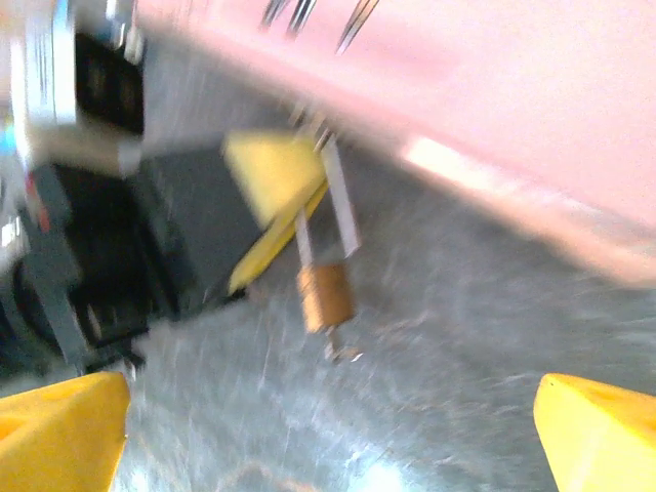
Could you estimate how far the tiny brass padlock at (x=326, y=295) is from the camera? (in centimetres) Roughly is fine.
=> 15 centimetres or so.
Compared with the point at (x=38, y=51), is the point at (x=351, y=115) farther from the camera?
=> No
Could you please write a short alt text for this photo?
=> A blurry wrist-camera view of a robot gripper, a small padlock and a pink surface above a mottled dark grey one.
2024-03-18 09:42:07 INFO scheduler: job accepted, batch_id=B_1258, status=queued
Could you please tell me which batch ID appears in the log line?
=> B_1258
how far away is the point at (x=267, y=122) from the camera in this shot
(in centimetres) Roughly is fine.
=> The depth is 25 centimetres.
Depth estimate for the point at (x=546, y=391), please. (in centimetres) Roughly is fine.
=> That's 9 centimetres.
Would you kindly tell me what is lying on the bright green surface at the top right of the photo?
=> The surface at the top right is actually pink rather than green, and some thin metallic items are at its upper edge.
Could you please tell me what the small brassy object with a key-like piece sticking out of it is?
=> It appears to be a small padlock with a key in it.
